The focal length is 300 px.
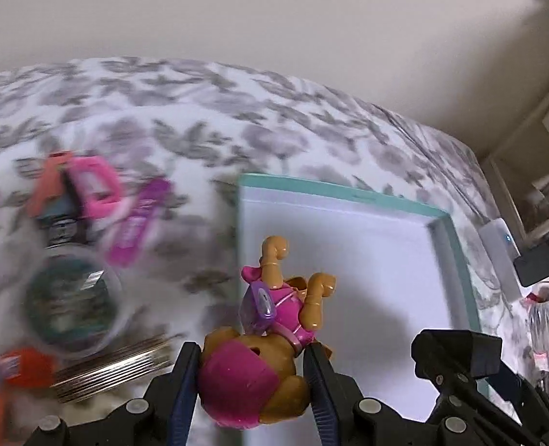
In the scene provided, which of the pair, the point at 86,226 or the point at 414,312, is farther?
the point at 414,312

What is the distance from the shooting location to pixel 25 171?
213 millimetres

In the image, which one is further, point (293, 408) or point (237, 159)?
point (237, 159)

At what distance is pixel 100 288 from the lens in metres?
0.148

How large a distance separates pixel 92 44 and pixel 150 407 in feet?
1.540

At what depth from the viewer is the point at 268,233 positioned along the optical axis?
242 mm

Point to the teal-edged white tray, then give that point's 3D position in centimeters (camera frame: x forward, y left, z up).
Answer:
(348, 252), at (25.6, -6.5, -2.4)

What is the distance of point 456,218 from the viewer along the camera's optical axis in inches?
13.54

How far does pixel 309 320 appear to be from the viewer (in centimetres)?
11.2

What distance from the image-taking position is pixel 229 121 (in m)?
0.306

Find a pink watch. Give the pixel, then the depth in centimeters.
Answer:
(96, 184), 22.5 centimeters

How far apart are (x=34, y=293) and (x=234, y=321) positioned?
0.136 metres

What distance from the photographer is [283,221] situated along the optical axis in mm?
252

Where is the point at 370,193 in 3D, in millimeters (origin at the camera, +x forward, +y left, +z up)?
(266, -89, 29)

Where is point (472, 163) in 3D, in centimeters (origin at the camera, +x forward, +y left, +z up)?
(45.6, -36.3, 12.6)

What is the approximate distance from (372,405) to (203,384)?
2.27 inches

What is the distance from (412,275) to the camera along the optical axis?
26.6 centimetres

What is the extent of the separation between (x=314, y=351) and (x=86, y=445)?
8.3 centimetres

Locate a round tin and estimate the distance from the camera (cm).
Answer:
[72,303], 13.9 cm

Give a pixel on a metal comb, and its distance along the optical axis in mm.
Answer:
[116, 371], 136 mm

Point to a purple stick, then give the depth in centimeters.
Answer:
(137, 228), 20.4 centimeters

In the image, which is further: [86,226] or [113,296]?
[86,226]
